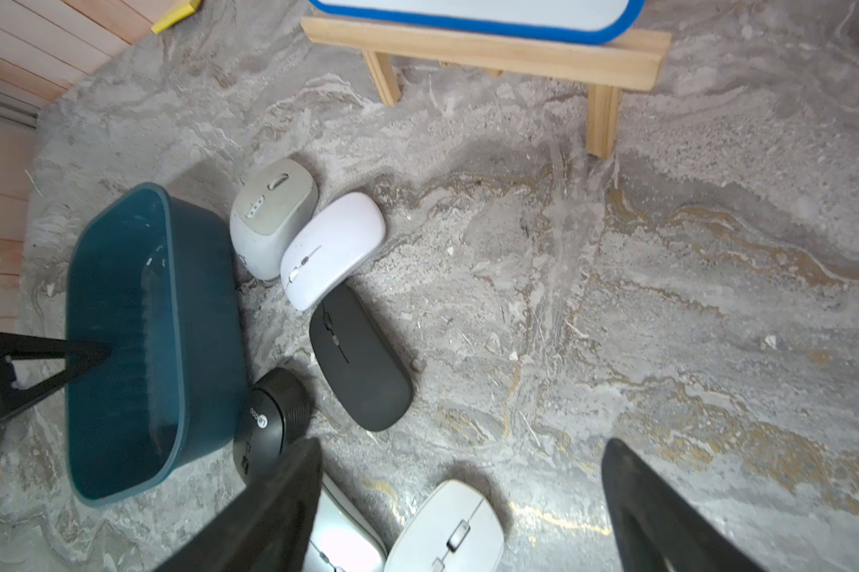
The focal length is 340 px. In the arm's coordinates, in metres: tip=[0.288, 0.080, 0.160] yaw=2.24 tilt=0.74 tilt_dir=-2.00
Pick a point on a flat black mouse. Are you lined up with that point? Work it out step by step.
Flat black mouse: pixel (361, 366)
Spot straight below the gripper: (550, 381)
Gap right in the image ≈ -0.136 m
Gap up in the image ≈ 0.005 m
Image right, in the arm's axes = (cos(yaw), sin(yaw)) = (cos(2.24), sin(2.24)) = (-0.620, 0.784)
Image up, in the arm's axes = (-sin(yaw), cos(yaw)) = (-0.784, -0.620)
Move = gap right · image right + gap up · image up = -0.136 · (-0.620, 0.784) + 0.005 · (-0.784, -0.620) = (0.080, -0.110) m
Target = tip + move = (0.288, 0.080) + (0.080, -0.110) = (0.368, -0.030) m
Distance to move = √(0.080² + (-0.110)²) = 0.136 m
Lined up (within 0.02 m)? 0.136 ≥ 0.02, so no
